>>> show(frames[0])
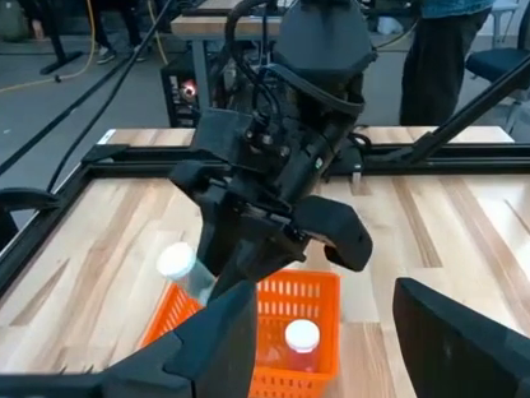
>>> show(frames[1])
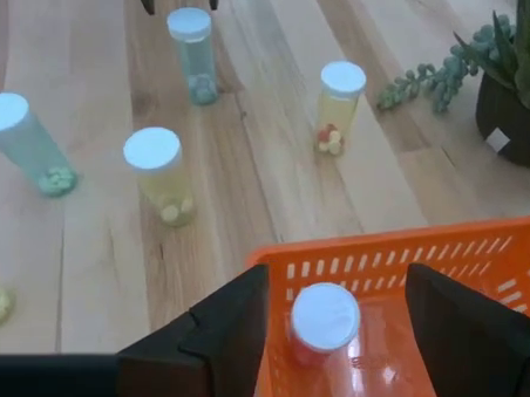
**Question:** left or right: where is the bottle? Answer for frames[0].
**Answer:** left

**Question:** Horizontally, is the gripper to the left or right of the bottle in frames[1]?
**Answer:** right

